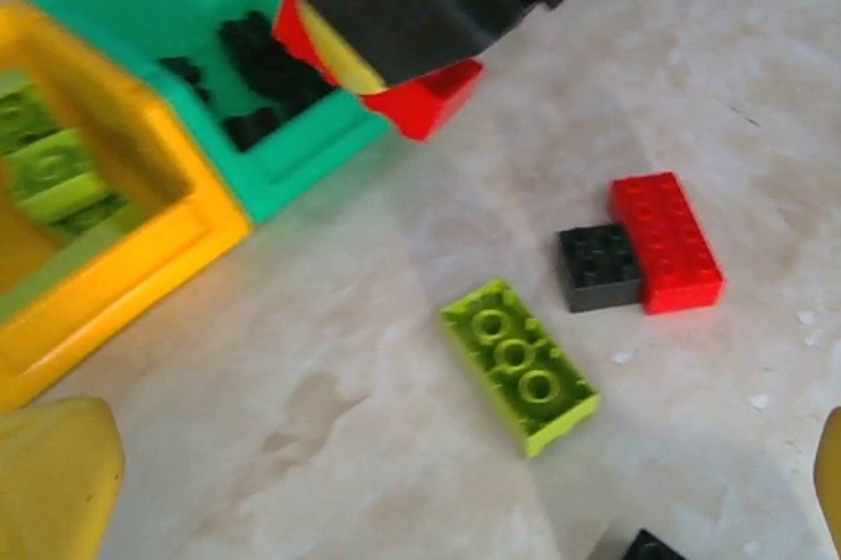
Laterally, the orange-yellow container at pixel (x=144, y=151) lies away from the gripper tips by 15 cm to the left.
Compared with the jaws, the lime brick at pixel (x=537, y=390) is off to the right.
The camera depth at the orange-yellow container at pixel (x=144, y=151) is 32 cm.
